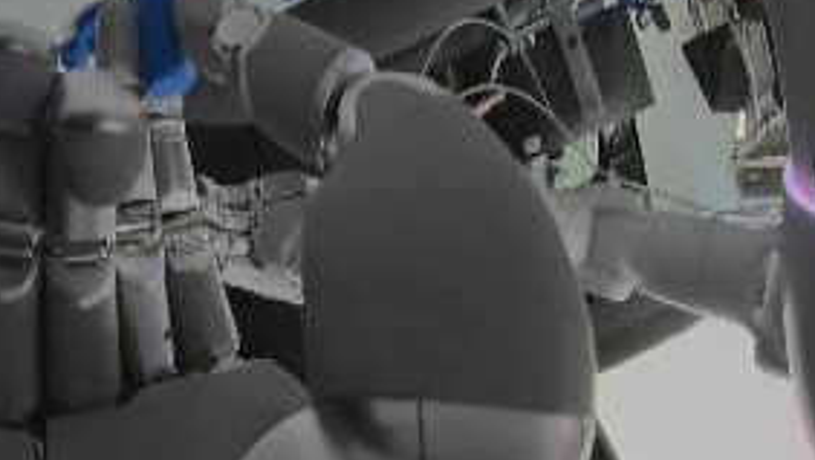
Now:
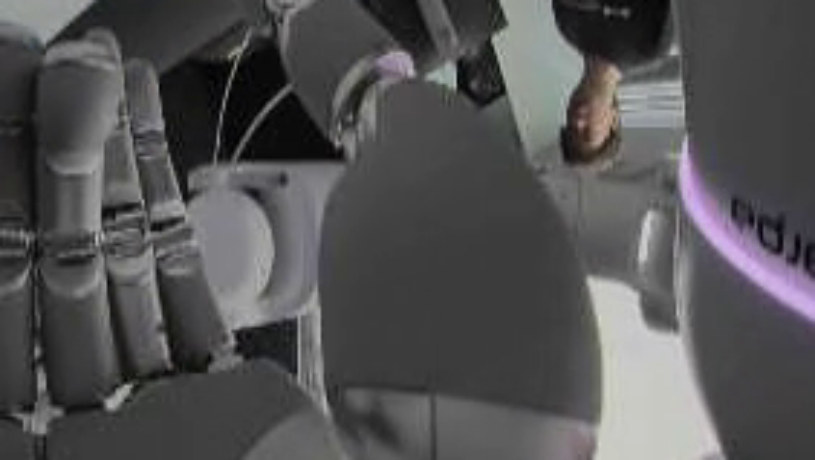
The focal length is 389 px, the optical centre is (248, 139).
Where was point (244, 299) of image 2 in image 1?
hidden
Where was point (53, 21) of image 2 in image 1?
out of view
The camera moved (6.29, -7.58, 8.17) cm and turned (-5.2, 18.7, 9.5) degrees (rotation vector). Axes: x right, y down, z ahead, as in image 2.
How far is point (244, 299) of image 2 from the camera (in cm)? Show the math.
Same point in image 1: hidden, so can't triangulate
Depth by eye: about 29.7 cm
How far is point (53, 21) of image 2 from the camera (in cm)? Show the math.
Same point in image 1: out of view, so can't triangulate
Depth by eye: about 23.6 cm
